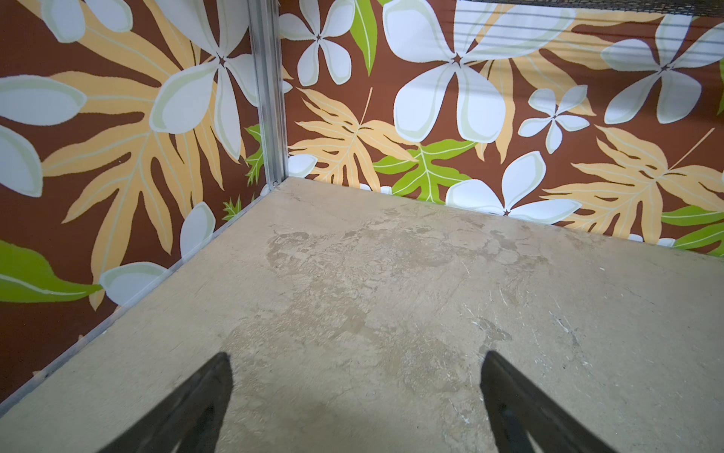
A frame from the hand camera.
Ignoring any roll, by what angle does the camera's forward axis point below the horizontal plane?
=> 33 deg.
